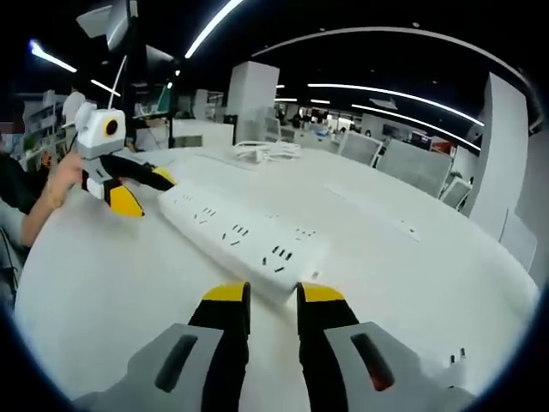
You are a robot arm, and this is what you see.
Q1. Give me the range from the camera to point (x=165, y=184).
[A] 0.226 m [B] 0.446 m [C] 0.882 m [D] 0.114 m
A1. [A] 0.226 m

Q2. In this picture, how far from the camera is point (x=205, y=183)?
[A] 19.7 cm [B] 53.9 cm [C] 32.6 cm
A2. [C] 32.6 cm

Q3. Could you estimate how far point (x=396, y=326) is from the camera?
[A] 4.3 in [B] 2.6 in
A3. [A] 4.3 in

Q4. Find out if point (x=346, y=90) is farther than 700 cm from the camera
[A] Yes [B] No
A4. [B] No

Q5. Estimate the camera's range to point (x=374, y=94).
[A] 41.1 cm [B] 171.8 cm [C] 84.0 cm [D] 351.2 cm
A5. [D] 351.2 cm

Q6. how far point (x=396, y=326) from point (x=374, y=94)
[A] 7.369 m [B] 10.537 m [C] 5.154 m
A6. [C] 5.154 m

